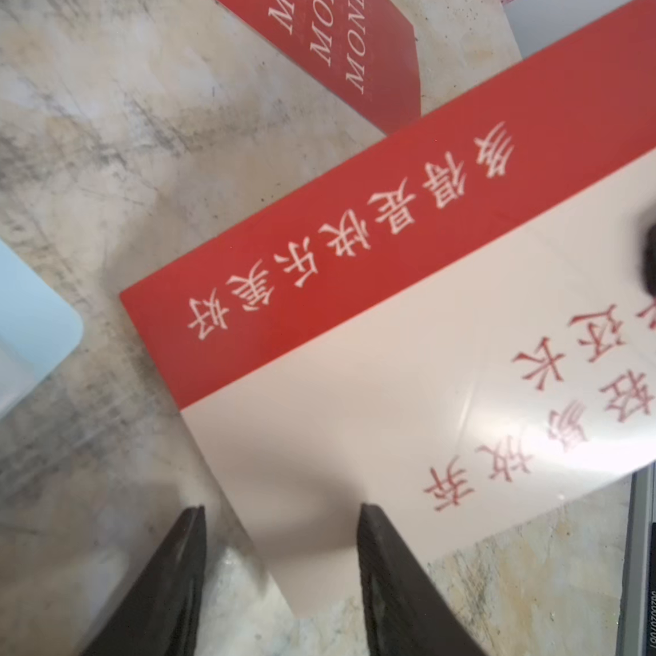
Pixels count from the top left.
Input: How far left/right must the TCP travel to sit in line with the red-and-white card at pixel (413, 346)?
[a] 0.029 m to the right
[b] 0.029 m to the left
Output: a
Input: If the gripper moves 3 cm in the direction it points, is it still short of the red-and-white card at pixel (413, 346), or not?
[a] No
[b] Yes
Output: a
